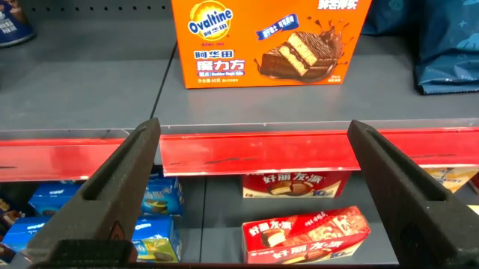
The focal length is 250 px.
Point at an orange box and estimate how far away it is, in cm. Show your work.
Position in the image: (266, 41)
Edge pixels: (178, 44), (355, 44)
Apparent size = 355 - 178 = 177 px
Physical size ~ 16.7 cm
Depth = focal length * physical size / apparent size = 250 * 16.7 / 177 = 23.6 cm
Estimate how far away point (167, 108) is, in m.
0.236
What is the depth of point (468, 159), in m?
0.224
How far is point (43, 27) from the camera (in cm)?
39.0
